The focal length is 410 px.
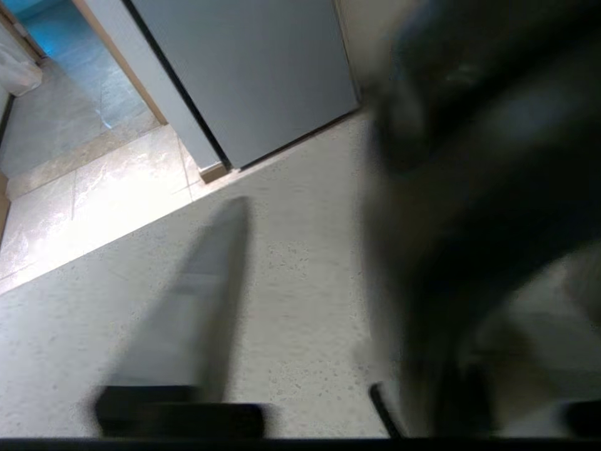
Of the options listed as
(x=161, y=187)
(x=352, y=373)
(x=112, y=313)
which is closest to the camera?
(x=352, y=373)

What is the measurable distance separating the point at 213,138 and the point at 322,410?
5.050ft

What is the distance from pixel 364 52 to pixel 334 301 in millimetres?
1472

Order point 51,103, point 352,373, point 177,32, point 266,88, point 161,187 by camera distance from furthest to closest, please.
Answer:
point 51,103 > point 161,187 > point 266,88 > point 177,32 > point 352,373

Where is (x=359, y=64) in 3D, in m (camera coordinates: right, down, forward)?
(0.229, -0.631, 1.598)

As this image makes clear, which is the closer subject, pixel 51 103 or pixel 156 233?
pixel 156 233

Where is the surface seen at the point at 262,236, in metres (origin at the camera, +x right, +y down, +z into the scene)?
(-0.033, 0.009, 0.356)

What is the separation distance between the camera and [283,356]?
28.3cm

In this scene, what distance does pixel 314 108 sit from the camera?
164.6 cm

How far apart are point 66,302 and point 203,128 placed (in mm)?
1344

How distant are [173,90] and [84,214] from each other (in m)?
0.860

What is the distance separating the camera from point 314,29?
4.559ft

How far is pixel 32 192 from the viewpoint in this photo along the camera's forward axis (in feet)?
7.371

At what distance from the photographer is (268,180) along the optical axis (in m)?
0.401

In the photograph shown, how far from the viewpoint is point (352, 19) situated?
144.3 centimetres

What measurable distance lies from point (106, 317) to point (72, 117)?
2.785 meters

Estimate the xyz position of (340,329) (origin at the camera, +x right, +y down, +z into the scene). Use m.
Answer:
(0.028, 0.072, 0.282)

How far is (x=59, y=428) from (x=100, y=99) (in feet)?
9.343

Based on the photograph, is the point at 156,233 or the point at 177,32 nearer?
the point at 156,233

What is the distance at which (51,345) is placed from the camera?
1.179 ft

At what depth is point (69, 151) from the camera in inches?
95.23

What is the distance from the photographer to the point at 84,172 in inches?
87.17

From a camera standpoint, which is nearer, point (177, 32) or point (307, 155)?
point (307, 155)
